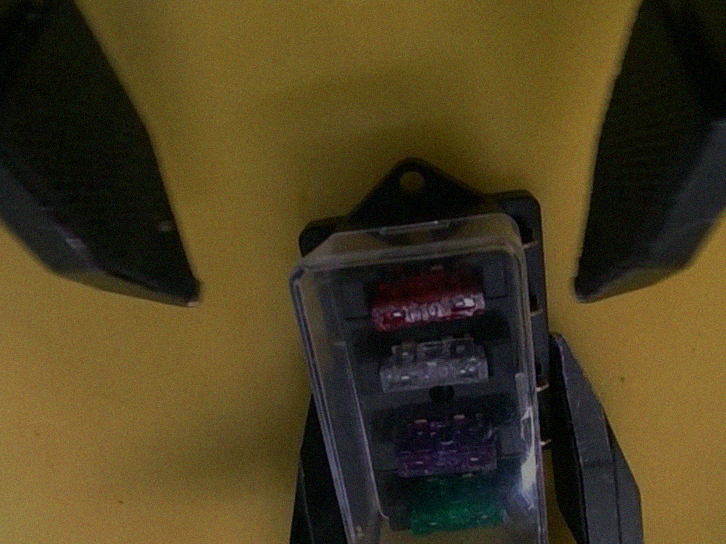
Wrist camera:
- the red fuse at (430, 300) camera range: 103 mm.
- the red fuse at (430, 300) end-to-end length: 21 mm.
